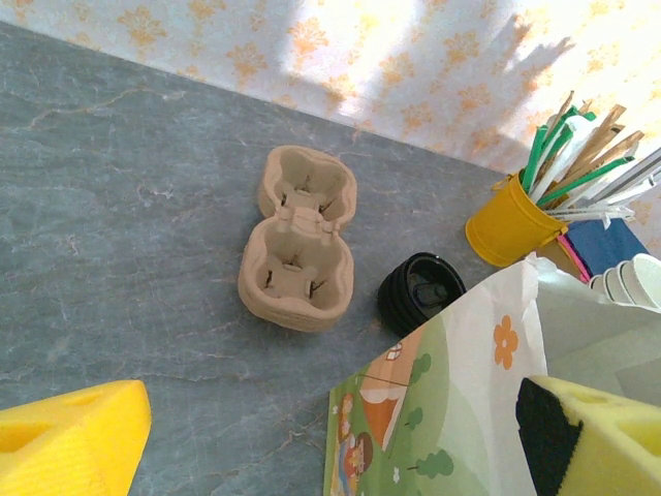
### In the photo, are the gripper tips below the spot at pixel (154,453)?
No.

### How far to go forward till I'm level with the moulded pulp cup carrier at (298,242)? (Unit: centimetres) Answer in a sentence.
Measured along the approach axis, the fingertips are short of the moulded pulp cup carrier at (298,242) by 30.5 centimetres.

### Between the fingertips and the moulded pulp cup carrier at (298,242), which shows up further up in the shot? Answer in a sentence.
In the shot, the moulded pulp cup carrier at (298,242) appears further up.

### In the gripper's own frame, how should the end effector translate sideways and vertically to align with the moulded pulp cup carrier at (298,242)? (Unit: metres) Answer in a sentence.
Move the gripper 0.033 metres to the left and 0.102 metres down.

